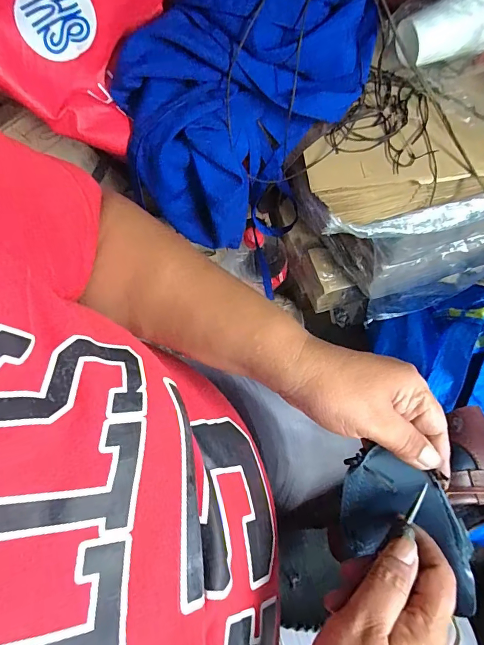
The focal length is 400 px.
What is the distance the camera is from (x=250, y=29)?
373mm

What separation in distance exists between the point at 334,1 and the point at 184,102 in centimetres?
17.3

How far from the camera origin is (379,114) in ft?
1.481

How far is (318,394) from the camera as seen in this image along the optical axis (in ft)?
0.797

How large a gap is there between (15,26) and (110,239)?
215 mm

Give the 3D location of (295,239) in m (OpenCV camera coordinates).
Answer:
(0.094, -0.146, 0.694)

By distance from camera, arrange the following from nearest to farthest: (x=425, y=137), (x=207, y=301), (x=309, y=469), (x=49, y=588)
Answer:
(x=49, y=588) < (x=207, y=301) < (x=309, y=469) < (x=425, y=137)

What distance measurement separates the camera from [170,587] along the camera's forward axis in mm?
176

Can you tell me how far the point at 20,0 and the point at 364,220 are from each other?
37.0cm

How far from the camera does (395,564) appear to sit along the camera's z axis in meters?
0.230

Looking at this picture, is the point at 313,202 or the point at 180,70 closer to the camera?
the point at 180,70

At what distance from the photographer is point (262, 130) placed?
1.427 feet

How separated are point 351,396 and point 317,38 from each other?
35.3 cm

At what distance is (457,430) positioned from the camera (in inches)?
13.38

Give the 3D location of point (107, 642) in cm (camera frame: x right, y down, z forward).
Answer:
(-5.0, 11.9, 15.4)

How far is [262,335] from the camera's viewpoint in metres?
0.261

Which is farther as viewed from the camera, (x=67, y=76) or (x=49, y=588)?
(x=67, y=76)

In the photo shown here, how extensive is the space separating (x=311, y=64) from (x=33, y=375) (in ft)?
1.275

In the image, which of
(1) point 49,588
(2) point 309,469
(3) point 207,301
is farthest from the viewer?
(2) point 309,469

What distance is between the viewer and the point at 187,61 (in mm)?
389

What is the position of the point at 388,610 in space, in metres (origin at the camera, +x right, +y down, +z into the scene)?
(0.080, 0.155, 0.214)

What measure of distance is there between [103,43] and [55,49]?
0.147 feet
